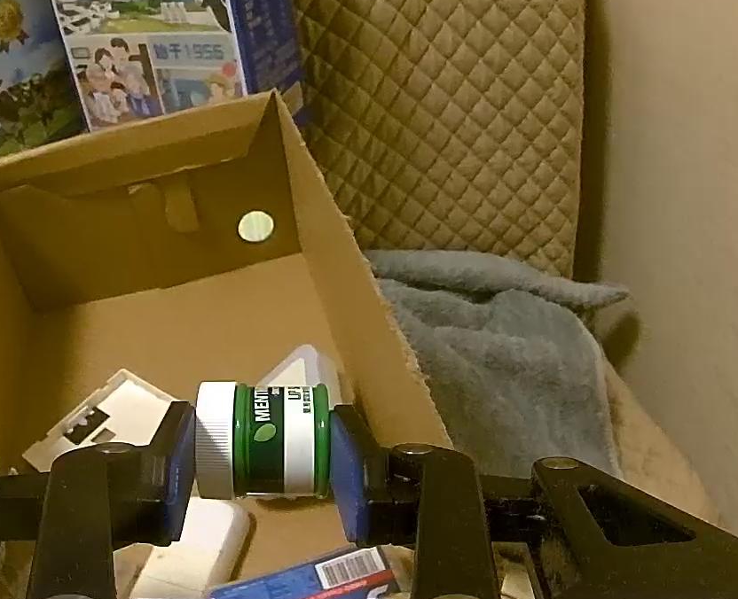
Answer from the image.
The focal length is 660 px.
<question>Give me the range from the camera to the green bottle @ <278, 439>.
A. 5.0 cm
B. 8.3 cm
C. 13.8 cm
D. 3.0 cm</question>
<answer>C. 13.8 cm</answer>
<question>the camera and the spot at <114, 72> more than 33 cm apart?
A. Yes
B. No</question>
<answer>A. Yes</answer>
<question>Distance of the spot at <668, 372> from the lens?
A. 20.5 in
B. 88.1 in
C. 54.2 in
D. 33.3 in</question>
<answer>D. 33.3 in</answer>
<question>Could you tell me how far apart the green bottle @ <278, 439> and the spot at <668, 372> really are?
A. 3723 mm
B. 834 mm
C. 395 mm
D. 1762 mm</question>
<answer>B. 834 mm</answer>
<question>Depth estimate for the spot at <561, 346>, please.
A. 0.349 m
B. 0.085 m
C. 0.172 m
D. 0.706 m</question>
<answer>D. 0.706 m</answer>
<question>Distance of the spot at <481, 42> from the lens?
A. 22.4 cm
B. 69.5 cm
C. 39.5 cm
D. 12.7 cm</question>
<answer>B. 69.5 cm</answer>
